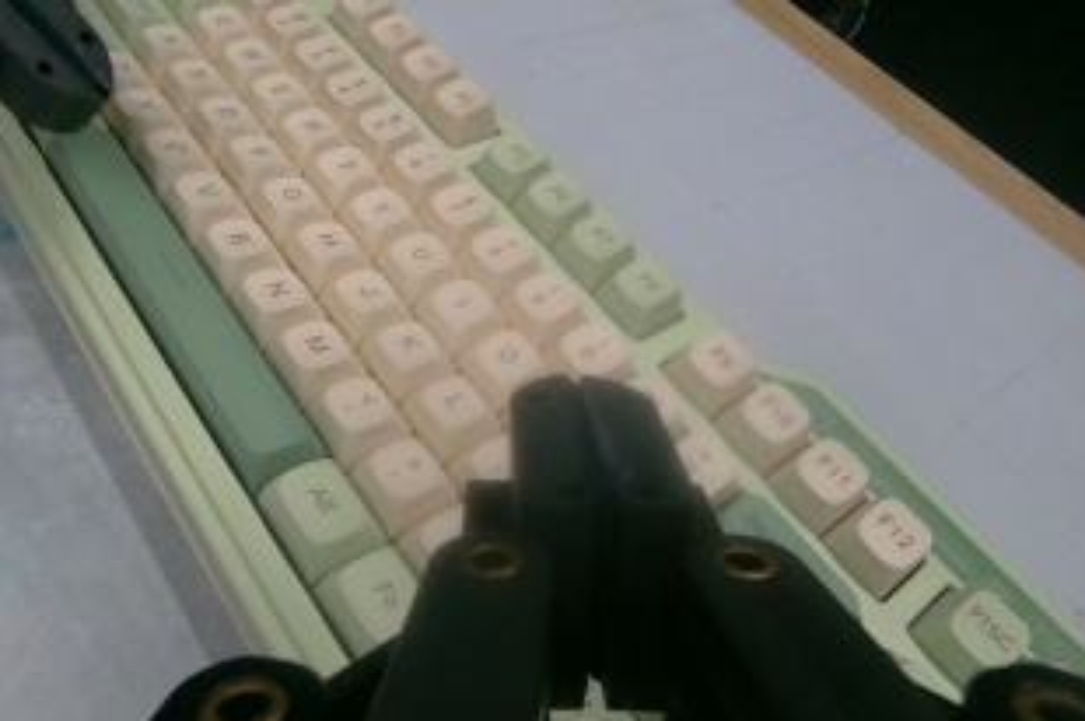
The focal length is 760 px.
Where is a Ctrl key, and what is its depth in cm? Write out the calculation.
Pixel: (971, 635)
Opposite edges: (939, 666), (1004, 602)
Apparent size = √((1004 - 939)² + (666 - 602)²) = 91 px
Physical size ≈ 2.0 cm
Distance from the camera = focal length · physical size / apparent size = 760 · 2.0 / 91 = 16.7 cm
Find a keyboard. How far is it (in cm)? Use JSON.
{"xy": [330, 257], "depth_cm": 18.8}
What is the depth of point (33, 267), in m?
0.202
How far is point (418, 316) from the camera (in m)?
0.191
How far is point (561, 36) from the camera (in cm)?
35.0
